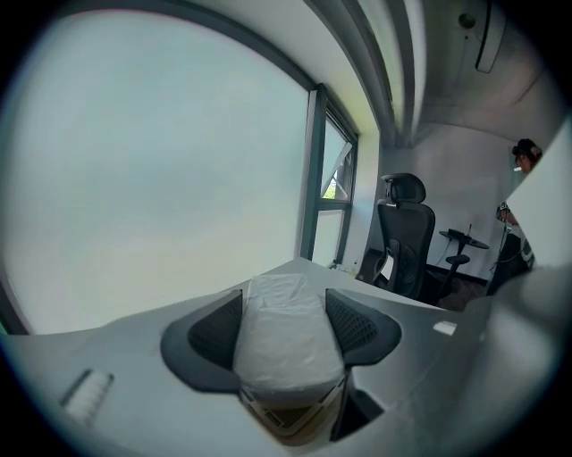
Checking: how far is the point at <299, 179> from the point at <212, 189>, in inches? Answer in JSON.
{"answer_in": 22.5}
What's the distance to the point at <212, 189> from the camera position, in inches? Answer in JSON.
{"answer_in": 19.0}
What's the distance between the point at <163, 192> and the point at <252, 220>, in inches? Answer in JSON.
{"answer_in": 15.9}
For the point at <404, 178> and the point at <163, 192>, which is farther from the camera? Answer in JSON.
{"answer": "point at <404, 178>"}
How much distance separates the camera from the point at <252, 220>, in inches? Answer in JSON.
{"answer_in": 26.1}
Estimate the camera's range to the point at <189, 294>. (in inches) Answer in JSON.
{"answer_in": 19.0}
